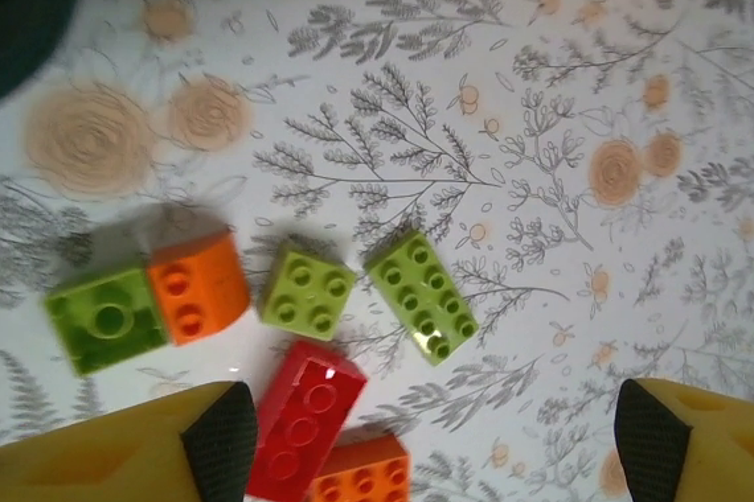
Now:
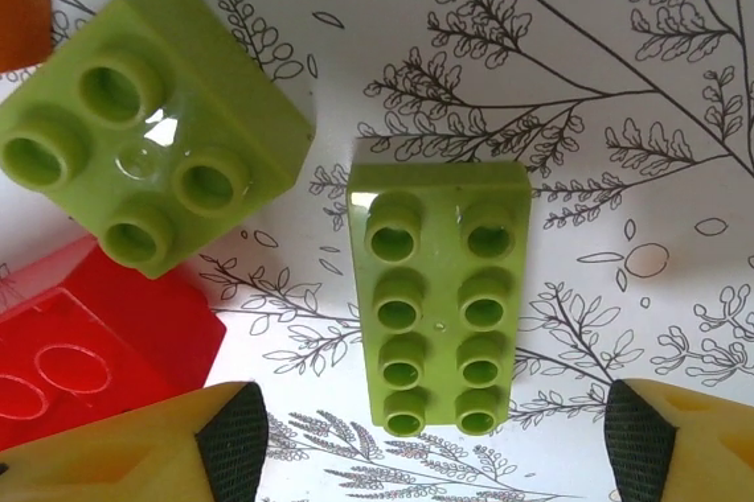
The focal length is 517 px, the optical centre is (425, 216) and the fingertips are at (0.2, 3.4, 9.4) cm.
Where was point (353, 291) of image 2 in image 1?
[390, 313]
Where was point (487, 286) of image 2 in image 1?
[432, 271]
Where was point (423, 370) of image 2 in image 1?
[434, 322]
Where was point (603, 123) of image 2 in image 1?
[428, 200]
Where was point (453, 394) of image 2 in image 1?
[451, 324]
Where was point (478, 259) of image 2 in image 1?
[422, 264]
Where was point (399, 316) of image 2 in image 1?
[412, 304]
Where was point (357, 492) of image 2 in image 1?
[453, 426]
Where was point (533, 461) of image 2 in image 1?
[511, 347]
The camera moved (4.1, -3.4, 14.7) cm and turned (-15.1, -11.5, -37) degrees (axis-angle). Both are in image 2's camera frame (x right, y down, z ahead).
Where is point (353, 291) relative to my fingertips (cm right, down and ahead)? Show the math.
In image 1: (390, 313)
Lens distortion: small
Corrected for the turn = (390, 313) rotated by (15.1, 11.5, 37) degrees = (479, 177)
Parallax in x = 479 - 353 = 126 px
Pixels from centre = 479 - 425 = 54 px
Depth = (focal length * move right - pixels from centre * move ahead) / parallax = (517 * 4.1 - 54 * 14.7) / 126 = (2119.7 - 793.8) / 126 = 1325.9 / 126 = 10.5 cm
Right of the camera = (x - centre x) * depth / focal length = (353 - 425) * 10.5 / 517 = -1.5 cm
Down from the camera = (y - centre y) * depth / focal length = (291 - 216) * 10.5 / 517 = 1.5 cm
From the fingertips = (right, down, depth) - fingertips = (-1.5, 1.5, 10.5) - (0.2, 3.4, 9.4) = (-1.7, -1.9, 1.1) cm
Between the fingers? no
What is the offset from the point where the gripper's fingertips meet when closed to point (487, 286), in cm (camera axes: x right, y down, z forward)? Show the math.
In image 1: (432, 271)
Lens distortion: small
Corrected for the turn = (432, 271) rotated by (15.1, 11.5, 37) degrees = (539, 169)
Parallax in y = 169 - 286 = -117 px
Pixels from centre = 169 - 216 = -47 px
Depth = (focal length * move down - pixels from centre * move ahead) / parallax = (517 * (-3.4) - (-47) * 14.7) / (-117) = (-1757.8 - (-690.9)) / (-117) = -1066.9 / (-117) = 9.1 cm
Right of the camera = (x - centre x) * depth / focal length = (487 - 425) * 9.1 / 517 = 1.1 cm
Down from the camera = (y - centre y) * depth / focal length = (286 - 216) * 9.1 / 517 = 1.2 cm
From the fingertips = (right, down, depth) - fingertips = (1.1, 1.2, 9.1) - (0.2, 3.4, 9.4) = (0.9, -2.2, -0.3) cm
Between the fingers? no
